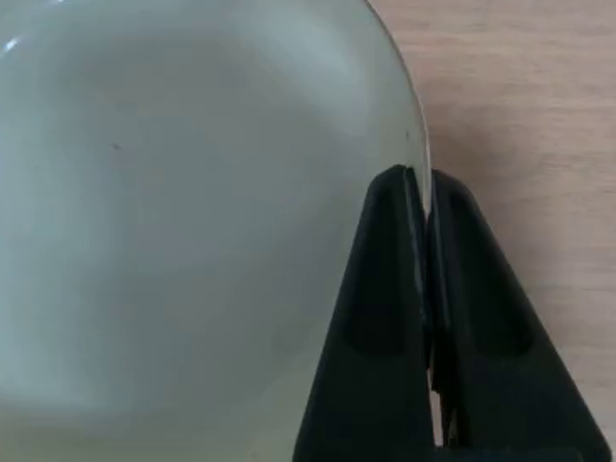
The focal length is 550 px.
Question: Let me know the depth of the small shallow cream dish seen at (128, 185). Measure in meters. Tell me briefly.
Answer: Approximately 0.175 m.

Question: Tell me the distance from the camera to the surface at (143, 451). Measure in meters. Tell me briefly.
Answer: Looks like 0.163 m.

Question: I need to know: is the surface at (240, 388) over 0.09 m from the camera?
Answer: yes

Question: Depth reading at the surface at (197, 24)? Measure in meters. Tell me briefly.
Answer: Depth: 0.164 m.

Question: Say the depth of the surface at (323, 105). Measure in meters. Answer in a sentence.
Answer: The depth is 0.157 m.

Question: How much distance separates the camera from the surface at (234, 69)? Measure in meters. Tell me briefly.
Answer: Roughly 0.165 m from the viewpoint.

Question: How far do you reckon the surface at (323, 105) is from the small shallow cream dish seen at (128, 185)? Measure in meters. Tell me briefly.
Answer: Straight line: 0.065 m.

